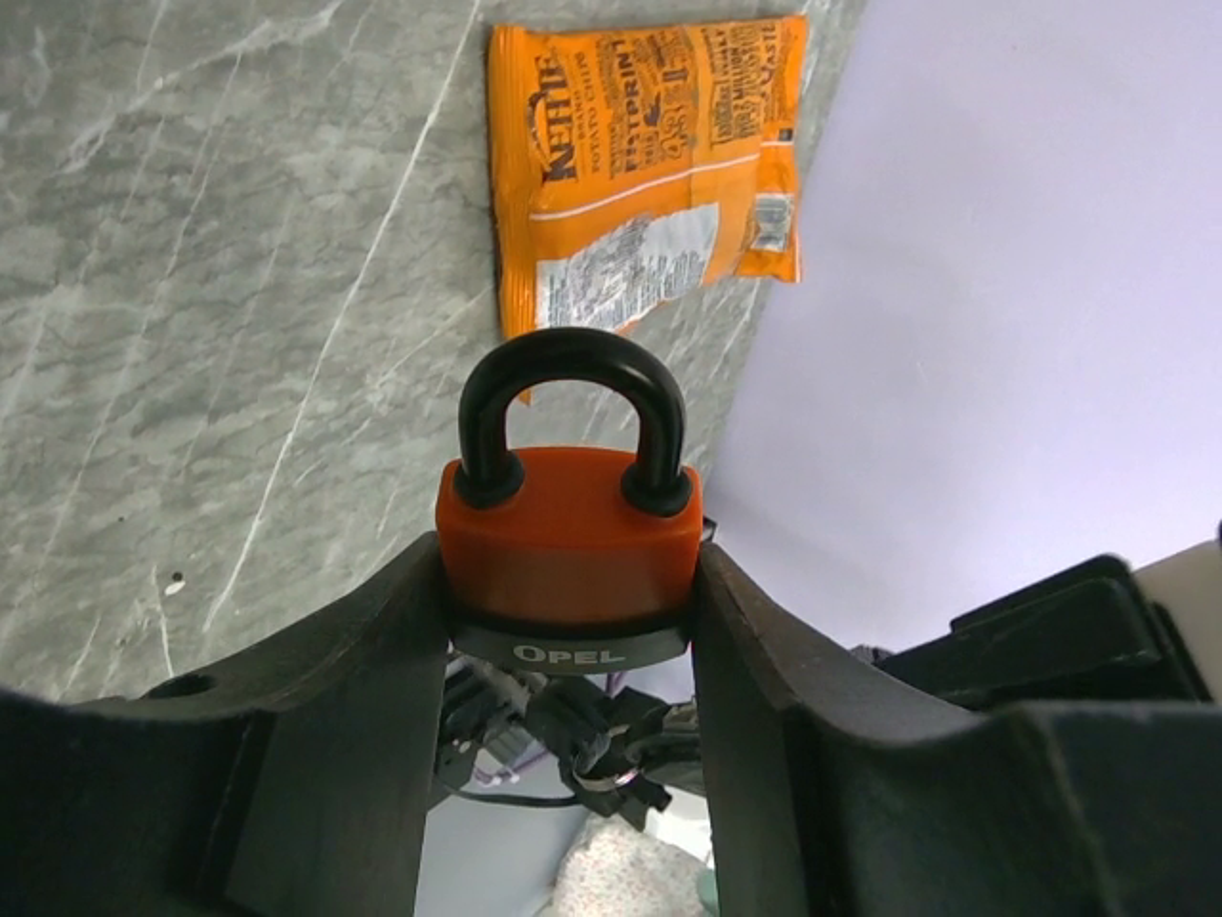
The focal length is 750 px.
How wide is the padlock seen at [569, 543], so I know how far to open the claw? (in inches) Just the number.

1.7

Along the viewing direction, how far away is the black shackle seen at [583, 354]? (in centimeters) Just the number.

10.1

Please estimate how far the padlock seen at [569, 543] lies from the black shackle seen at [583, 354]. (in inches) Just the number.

1.2

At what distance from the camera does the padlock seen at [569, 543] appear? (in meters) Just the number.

0.115

